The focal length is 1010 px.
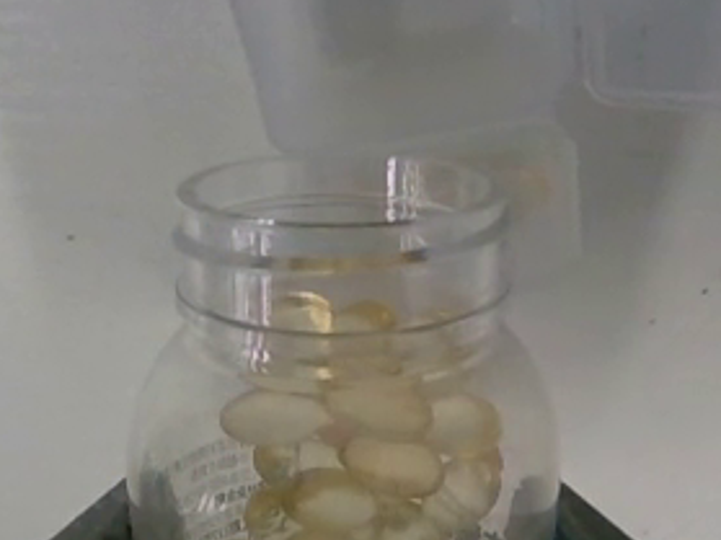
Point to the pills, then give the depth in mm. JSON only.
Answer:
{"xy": [342, 484], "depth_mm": 104}

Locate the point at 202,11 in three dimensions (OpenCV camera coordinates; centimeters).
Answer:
(-2.2, -3.6, 14.6)

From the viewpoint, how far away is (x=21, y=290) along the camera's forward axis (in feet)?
0.57

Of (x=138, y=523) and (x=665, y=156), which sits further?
(x=665, y=156)

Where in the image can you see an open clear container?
(394, 52)

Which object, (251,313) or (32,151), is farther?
(32,151)

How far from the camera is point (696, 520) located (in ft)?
0.72

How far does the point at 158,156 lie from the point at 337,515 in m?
0.08

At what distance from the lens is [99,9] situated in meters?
0.14

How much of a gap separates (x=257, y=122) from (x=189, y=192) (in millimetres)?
16

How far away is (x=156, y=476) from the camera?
0.11 metres

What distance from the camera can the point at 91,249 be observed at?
170 mm

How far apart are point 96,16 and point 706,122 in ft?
0.31

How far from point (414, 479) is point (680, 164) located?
0.09 meters

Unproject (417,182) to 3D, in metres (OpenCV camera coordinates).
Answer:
(0.009, -0.014, 0.163)

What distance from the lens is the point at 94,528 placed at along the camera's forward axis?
0.11m

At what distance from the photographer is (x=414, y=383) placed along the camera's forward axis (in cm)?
10.6

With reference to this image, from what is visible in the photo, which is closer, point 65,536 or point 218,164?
point 65,536

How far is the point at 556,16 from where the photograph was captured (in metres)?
0.15
